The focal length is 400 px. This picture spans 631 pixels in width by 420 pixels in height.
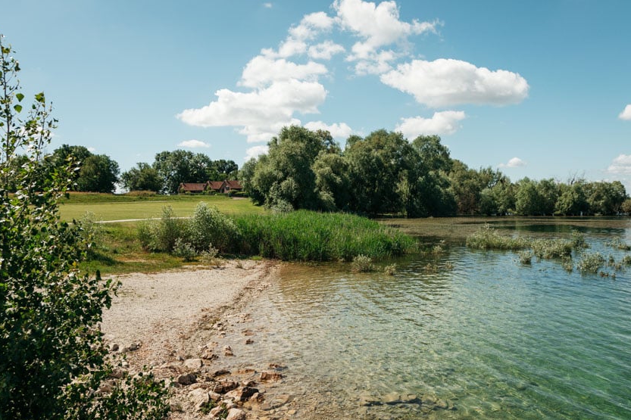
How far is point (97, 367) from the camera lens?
4065mm

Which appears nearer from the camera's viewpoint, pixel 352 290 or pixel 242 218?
pixel 352 290

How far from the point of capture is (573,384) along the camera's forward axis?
29.1 feet

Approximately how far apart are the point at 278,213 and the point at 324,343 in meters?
21.9

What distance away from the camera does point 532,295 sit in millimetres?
17316

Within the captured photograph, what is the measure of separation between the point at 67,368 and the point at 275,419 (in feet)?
15.5

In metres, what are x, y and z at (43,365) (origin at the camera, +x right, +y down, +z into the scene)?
(-2.38, 1.37, 3.59)

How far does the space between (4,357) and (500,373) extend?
972 cm

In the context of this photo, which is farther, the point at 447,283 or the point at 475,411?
the point at 447,283

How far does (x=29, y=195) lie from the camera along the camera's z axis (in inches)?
151

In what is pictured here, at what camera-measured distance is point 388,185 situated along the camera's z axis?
77995 mm

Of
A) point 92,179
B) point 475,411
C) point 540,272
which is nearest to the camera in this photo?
point 92,179

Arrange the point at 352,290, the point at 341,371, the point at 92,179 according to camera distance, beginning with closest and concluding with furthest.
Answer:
the point at 92,179, the point at 341,371, the point at 352,290

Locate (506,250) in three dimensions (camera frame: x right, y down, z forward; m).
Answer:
(16.28, 3.50, 33.12)

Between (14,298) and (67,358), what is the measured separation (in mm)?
713

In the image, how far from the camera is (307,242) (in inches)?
1083

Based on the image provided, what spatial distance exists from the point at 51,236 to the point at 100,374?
1440mm

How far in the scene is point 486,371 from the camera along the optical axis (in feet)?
31.5

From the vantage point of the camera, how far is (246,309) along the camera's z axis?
15.5 metres

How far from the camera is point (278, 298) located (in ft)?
56.1

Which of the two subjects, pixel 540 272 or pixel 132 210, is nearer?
pixel 540 272

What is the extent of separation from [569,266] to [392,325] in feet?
54.8

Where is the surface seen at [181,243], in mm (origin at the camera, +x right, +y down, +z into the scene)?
(-8518, 2147, 25782)
